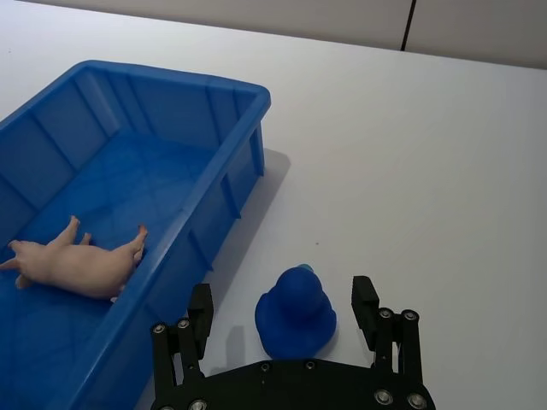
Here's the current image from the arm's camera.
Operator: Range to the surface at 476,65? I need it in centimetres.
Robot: 37.1 cm
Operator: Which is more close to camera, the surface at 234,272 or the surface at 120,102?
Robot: the surface at 234,272
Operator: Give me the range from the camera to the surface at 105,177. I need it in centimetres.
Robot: 29.4 cm
